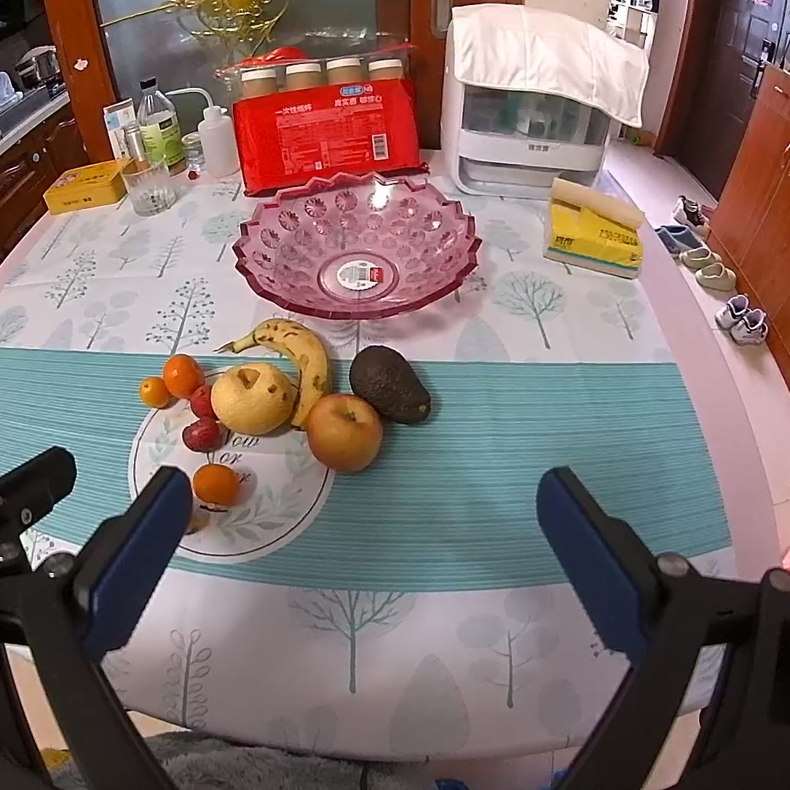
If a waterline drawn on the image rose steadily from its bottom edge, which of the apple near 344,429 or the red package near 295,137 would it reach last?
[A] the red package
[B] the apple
[A]
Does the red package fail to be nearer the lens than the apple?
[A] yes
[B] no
[A]
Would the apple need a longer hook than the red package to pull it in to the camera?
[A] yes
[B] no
[B]
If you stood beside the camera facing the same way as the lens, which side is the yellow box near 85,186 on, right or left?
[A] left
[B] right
[A]
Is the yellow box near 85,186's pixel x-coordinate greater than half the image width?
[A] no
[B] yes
[A]
